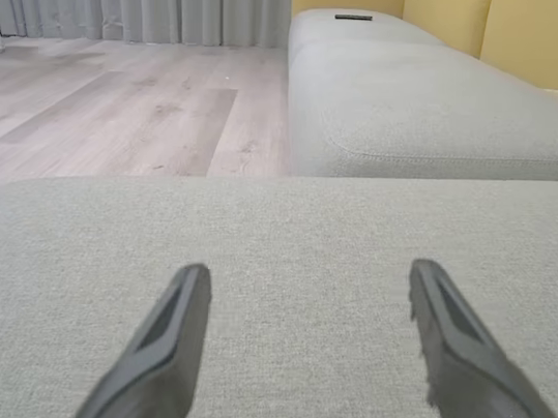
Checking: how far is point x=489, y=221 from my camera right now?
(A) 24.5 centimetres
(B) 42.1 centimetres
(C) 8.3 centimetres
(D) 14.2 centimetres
B
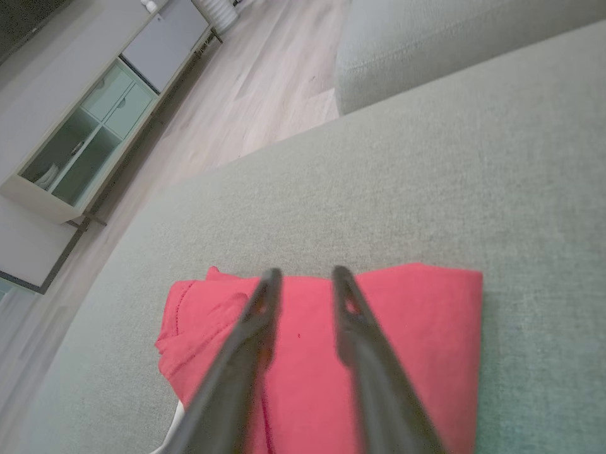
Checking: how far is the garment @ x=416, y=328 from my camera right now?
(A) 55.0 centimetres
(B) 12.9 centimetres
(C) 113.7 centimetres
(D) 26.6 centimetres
B
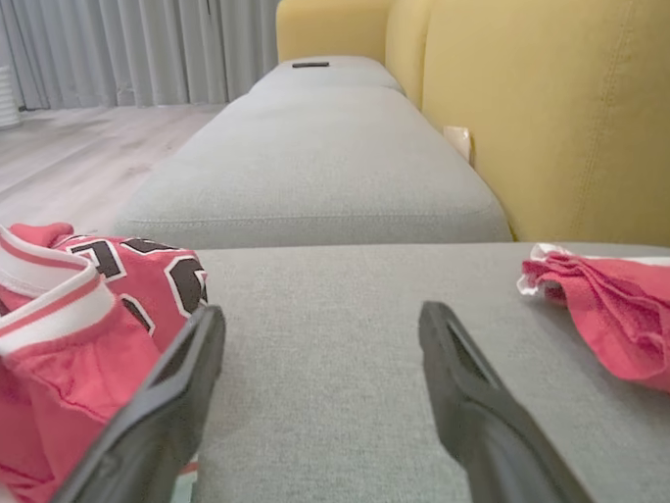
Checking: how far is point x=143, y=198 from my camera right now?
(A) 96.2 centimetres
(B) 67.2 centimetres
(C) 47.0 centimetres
B
